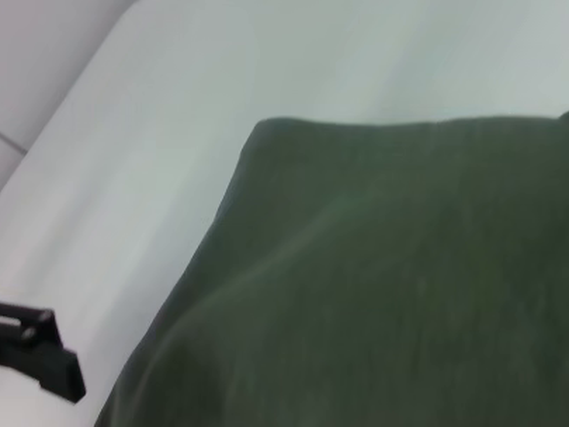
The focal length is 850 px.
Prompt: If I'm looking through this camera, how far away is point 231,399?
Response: 11.6 in

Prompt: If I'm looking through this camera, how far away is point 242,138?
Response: 21.2 in

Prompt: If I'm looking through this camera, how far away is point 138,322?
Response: 19.7 in

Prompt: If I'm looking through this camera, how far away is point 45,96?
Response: 37.1 in

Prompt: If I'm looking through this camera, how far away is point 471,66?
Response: 15.5 in

